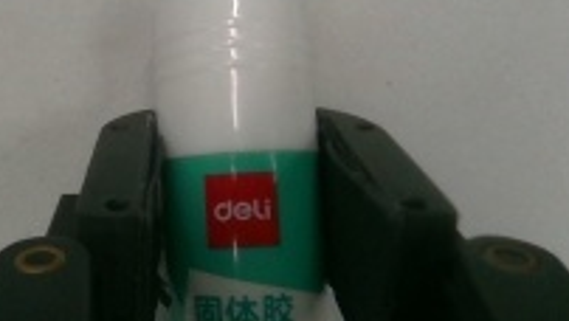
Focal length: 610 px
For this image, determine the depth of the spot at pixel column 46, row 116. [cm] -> 10.7 cm
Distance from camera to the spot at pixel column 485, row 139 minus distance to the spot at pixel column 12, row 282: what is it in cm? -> 6.4 cm
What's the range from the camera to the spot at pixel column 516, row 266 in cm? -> 7.3 cm
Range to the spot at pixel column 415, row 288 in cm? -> 7.4 cm
